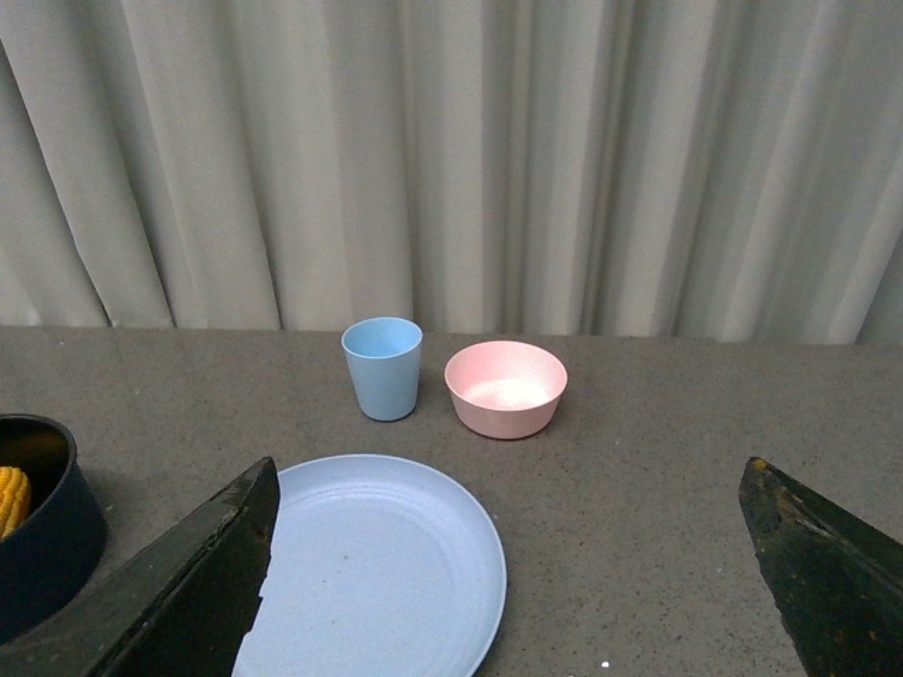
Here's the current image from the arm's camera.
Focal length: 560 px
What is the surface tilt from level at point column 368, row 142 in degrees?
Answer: 89 deg
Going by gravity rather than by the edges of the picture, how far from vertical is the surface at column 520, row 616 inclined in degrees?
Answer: 90 deg
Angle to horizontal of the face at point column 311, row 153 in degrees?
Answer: 87 deg
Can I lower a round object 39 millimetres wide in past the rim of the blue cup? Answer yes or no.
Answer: yes
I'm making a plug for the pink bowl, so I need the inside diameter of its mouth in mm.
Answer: 117 millimetres
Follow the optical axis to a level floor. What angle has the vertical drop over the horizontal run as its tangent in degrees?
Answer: 29 deg
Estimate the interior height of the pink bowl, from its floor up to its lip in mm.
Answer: 43 millimetres
